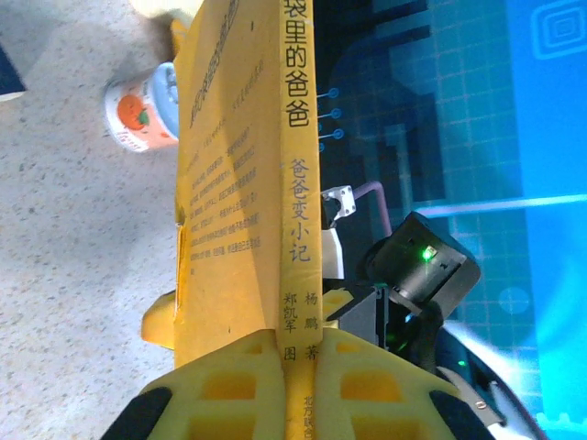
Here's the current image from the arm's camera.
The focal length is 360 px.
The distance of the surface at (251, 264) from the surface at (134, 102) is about 27.6 cm.
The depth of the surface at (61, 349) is 27.4 cm.
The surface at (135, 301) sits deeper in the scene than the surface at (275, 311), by 26.2 cm.
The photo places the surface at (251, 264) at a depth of 10.6 cm.
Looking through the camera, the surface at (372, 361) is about 7.3 cm away.
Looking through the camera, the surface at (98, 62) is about 33.3 cm away.
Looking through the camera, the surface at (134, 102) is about 31.8 cm away.
